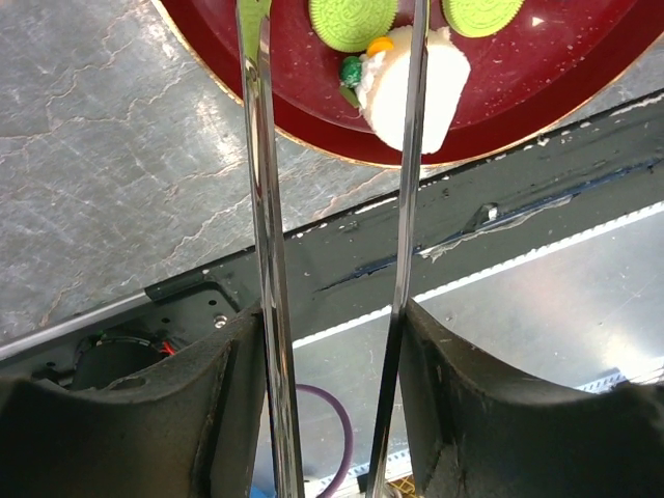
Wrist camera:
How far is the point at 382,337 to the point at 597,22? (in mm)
Approximately 299 millimeters.
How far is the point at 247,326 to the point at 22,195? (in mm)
Approximately 213 millimeters.
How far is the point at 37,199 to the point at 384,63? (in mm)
Approximately 215 millimeters.
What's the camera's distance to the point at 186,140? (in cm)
Looks like 23.7 centimeters.
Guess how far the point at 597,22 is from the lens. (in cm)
About 23.9 centimeters.
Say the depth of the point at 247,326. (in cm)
10.8 centimeters, roughly.
